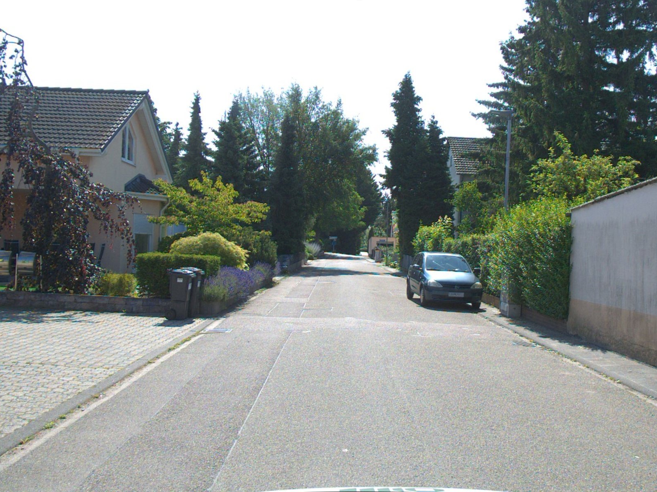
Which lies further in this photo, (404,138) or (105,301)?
(404,138)

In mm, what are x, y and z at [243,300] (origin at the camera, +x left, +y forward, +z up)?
(2229, 17608, -1373)

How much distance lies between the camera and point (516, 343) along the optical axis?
11.1 metres

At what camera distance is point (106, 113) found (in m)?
22.9

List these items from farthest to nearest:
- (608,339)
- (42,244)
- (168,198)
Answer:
1. (168,198)
2. (42,244)
3. (608,339)

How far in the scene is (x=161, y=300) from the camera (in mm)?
14177

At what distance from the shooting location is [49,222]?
48.6 feet

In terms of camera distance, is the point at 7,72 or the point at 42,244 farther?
the point at 42,244

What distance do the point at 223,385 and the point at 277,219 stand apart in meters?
33.2

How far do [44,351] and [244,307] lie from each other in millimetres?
7007

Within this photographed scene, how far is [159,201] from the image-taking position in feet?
84.5

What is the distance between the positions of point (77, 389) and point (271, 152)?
1462 inches

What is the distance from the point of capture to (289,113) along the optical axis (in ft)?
137

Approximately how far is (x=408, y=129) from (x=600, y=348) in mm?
35965

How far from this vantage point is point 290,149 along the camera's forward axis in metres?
40.1

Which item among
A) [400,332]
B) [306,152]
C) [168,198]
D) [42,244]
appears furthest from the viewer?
[306,152]

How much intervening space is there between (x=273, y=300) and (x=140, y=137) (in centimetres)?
1156

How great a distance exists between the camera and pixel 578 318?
39.7 feet

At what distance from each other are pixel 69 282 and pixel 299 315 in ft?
17.2

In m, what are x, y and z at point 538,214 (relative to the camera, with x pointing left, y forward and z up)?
(-4.47, 13.96, 0.64)

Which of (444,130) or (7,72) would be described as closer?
(7,72)

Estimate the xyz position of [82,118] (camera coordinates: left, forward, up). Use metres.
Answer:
(8.16, 22.40, 4.04)

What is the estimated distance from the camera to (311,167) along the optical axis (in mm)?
47568
